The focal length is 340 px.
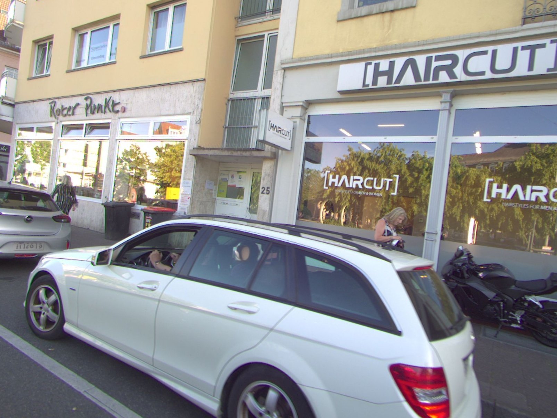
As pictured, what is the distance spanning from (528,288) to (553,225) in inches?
233

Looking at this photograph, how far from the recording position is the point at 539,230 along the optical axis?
8841 millimetres

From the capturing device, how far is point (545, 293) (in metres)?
4.35

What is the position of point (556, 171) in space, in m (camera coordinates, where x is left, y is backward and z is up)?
(-7.54, -8.75, 0.95)

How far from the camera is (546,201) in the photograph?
4.98 m

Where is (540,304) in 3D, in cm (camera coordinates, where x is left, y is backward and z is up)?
(-348, -425, -120)

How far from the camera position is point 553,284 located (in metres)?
4.20

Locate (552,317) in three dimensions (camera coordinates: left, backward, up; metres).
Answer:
(-3.67, -4.27, -1.39)

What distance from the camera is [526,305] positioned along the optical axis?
14.4 ft

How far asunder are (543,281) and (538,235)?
5617 millimetres

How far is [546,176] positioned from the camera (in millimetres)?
8880

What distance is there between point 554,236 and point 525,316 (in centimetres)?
589

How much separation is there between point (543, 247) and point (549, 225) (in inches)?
22.5

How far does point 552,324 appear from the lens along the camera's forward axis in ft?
13.9

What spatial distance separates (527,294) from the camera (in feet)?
14.3

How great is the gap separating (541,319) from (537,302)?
238 millimetres

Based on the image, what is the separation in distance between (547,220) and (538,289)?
5950 mm

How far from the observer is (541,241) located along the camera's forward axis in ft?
28.9
